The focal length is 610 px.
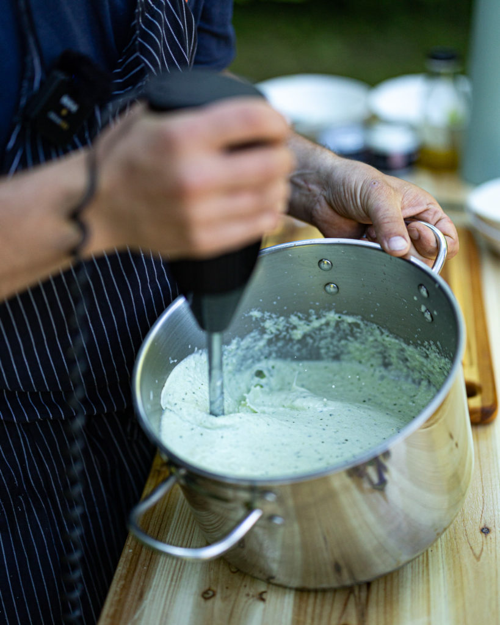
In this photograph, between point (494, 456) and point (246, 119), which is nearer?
point (246, 119)

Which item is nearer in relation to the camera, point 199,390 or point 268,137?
point 268,137

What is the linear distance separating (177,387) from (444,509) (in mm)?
326

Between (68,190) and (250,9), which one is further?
(250,9)

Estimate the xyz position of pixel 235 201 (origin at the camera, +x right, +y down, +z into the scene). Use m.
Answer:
(-0.01, -0.08, 0.45)

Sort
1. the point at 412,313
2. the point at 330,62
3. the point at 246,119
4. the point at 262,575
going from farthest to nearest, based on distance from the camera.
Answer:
the point at 330,62 → the point at 412,313 → the point at 262,575 → the point at 246,119

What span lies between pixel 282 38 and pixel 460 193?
1.79 metres

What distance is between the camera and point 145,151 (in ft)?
1.40

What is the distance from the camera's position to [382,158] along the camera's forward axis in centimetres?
148

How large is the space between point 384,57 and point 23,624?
2619mm

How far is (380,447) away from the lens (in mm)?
484

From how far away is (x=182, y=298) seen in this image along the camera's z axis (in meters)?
0.69

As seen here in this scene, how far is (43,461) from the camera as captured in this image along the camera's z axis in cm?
82

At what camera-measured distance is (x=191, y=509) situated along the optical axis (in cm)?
61

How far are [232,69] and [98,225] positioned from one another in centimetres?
262

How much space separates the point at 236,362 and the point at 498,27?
939mm

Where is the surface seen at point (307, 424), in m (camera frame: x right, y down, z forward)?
(0.07, 0.13, 0.73)

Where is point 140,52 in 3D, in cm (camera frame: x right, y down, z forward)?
(-13, -31, 71)

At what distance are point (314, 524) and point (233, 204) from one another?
0.93 feet

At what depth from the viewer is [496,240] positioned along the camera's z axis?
1.18 m

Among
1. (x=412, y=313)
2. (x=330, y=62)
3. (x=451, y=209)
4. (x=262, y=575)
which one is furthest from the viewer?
(x=330, y=62)

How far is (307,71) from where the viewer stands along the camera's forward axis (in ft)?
9.33

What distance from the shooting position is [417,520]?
0.57 metres
